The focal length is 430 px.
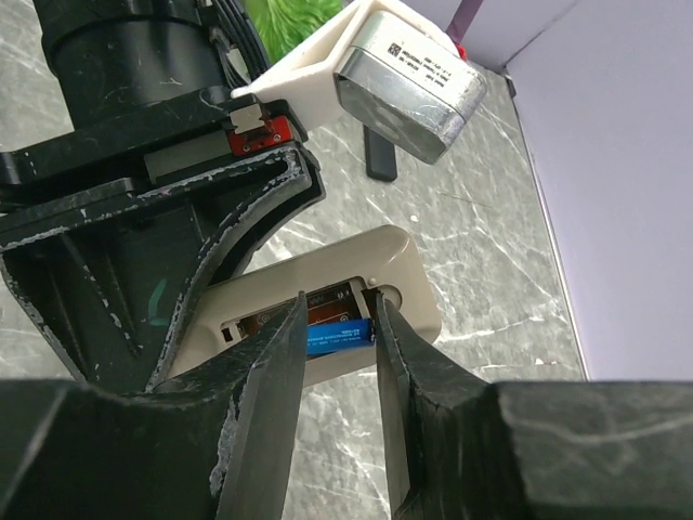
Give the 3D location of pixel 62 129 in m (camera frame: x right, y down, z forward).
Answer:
(-0.234, -0.103, 0.337)

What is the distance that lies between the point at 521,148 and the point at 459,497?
754mm

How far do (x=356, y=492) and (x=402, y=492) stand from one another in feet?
1.106

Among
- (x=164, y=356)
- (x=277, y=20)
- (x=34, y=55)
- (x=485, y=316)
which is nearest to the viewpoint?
(x=164, y=356)

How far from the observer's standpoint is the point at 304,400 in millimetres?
370

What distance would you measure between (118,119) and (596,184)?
0.682 meters

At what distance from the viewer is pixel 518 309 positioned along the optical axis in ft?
1.866

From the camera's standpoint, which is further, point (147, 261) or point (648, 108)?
point (648, 108)

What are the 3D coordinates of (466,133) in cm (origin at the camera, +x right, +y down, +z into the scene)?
(16.9, -18.7, 64.2)

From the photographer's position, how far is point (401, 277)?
0.155 metres

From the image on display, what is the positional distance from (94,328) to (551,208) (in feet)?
2.300

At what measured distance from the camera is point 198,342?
156 millimetres

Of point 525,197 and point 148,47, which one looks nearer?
point 148,47

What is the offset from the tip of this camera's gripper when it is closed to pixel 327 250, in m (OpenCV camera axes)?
(-0.005, -0.021, 0.010)

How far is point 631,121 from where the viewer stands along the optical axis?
23.85 inches

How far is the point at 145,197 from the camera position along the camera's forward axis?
0.414ft

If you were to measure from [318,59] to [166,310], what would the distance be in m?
0.095

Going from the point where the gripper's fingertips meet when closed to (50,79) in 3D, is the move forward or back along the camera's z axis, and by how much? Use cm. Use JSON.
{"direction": "forward", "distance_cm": 19.6}

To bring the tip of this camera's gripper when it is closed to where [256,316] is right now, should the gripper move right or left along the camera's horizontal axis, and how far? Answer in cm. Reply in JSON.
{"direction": "left", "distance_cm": 3.1}

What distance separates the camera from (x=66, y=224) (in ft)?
0.418

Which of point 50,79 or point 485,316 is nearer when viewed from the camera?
point 50,79

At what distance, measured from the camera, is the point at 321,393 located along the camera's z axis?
1.244ft

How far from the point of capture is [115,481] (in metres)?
0.042

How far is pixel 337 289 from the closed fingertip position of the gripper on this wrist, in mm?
11

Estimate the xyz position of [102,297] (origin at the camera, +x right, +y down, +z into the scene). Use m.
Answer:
(-0.083, 0.013, 0.139)

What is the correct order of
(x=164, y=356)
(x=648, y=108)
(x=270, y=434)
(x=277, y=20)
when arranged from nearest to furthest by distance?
(x=270, y=434) < (x=164, y=356) < (x=277, y=20) < (x=648, y=108)

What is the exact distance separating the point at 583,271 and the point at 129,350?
0.663 metres
